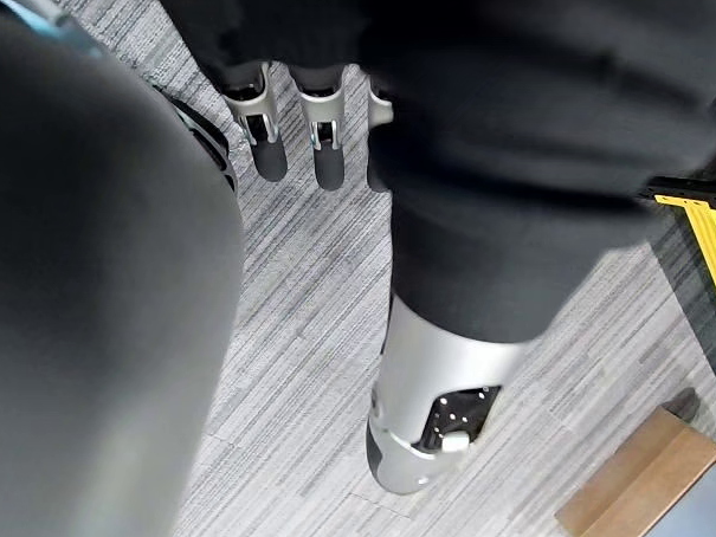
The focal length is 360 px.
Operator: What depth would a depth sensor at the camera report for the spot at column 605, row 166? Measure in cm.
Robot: 7.3 cm
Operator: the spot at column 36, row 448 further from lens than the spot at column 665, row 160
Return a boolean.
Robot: true
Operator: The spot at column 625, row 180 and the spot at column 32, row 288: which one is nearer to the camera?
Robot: the spot at column 625, row 180
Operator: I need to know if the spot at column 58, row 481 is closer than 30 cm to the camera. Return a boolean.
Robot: true
